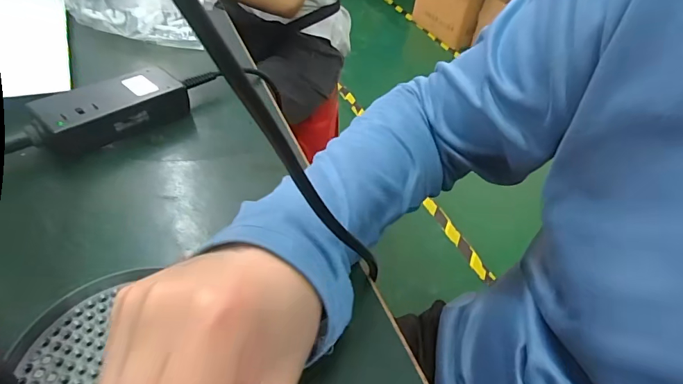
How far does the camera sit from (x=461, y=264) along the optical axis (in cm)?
132.8

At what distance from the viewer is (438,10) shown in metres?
2.446

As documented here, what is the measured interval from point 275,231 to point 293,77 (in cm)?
72.4

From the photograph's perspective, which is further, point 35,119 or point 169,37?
point 169,37

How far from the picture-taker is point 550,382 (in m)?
0.251

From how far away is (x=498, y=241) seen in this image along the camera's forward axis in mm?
1295

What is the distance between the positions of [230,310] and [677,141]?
20.2 cm

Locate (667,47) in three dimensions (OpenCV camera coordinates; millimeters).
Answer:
(144, -64, 178)

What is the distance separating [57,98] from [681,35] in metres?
0.408

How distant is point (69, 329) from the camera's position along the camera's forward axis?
22.0 centimetres

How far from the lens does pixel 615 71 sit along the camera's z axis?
196 millimetres

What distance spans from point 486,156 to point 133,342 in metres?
0.276

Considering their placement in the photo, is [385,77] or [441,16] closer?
[385,77]

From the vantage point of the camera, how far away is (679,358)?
7.14 inches

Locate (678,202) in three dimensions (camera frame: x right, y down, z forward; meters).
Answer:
(0.152, 0.005, 0.182)

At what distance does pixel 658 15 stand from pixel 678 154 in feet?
0.205

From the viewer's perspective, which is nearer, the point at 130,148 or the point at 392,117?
the point at 392,117

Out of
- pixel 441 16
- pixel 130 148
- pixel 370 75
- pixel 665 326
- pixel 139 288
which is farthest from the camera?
pixel 441 16

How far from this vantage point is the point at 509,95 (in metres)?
0.262

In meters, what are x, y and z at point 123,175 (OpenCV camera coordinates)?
(-0.183, -0.014, 0.338)

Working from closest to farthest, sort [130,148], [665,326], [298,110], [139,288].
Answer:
[139,288] → [665,326] → [130,148] → [298,110]

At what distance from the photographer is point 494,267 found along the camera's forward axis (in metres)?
1.301

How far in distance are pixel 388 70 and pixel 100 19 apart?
6.358 ft
